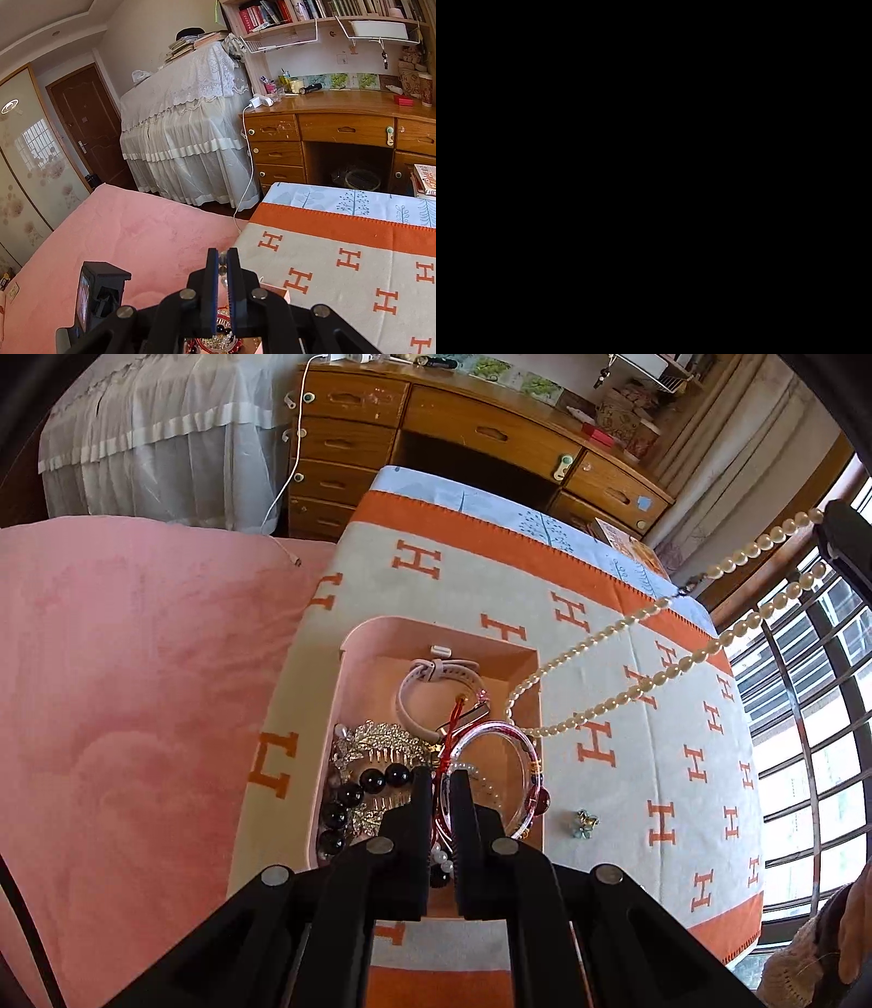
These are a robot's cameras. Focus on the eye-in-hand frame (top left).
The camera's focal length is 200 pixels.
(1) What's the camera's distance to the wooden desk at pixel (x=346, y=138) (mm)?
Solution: 807
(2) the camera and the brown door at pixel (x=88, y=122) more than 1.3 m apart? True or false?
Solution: True
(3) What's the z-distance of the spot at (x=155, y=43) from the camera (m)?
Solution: 1.694
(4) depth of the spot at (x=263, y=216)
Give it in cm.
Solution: 47.8
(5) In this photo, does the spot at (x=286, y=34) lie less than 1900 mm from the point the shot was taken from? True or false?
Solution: True
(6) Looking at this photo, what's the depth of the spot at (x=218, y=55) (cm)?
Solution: 110.2
